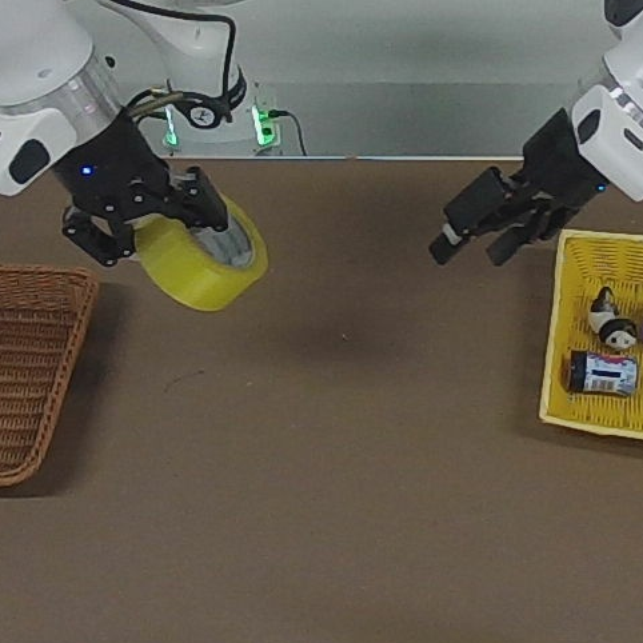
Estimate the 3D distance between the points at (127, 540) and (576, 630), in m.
0.49
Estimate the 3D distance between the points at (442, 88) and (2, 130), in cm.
145.9
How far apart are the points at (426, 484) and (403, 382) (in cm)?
13.9
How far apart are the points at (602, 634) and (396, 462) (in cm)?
28.9
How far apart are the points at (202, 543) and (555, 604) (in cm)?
38.6
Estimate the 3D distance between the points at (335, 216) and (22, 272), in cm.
41.4
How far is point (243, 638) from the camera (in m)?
0.83
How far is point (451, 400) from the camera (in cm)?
100.0
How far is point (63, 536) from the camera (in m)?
0.89
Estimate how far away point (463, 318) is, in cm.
107.5
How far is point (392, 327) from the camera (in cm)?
106.7
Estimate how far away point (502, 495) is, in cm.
93.0
